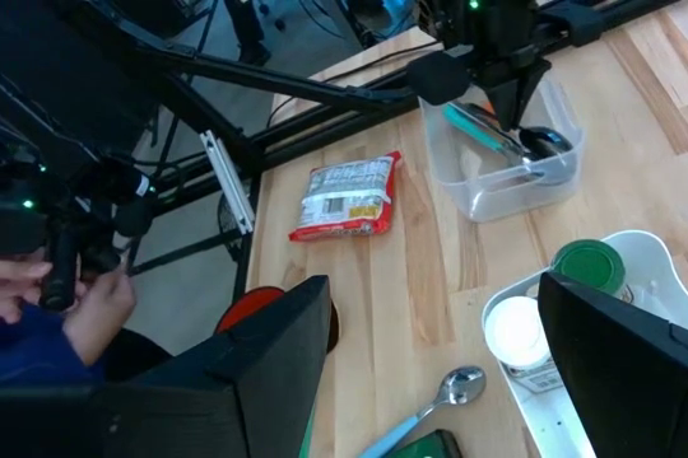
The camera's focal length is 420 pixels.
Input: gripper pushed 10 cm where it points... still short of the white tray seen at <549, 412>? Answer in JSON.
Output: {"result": true}
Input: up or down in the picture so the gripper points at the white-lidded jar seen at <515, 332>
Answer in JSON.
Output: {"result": "down"}
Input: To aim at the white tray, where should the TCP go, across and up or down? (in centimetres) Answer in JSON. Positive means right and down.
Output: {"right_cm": 10.4, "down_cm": 19.8}
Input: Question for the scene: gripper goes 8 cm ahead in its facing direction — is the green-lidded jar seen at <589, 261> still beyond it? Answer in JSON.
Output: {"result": true}
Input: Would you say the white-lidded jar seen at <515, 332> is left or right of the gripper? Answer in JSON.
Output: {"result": "right"}
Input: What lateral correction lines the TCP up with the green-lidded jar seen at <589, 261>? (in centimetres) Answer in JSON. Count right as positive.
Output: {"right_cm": 10.7}
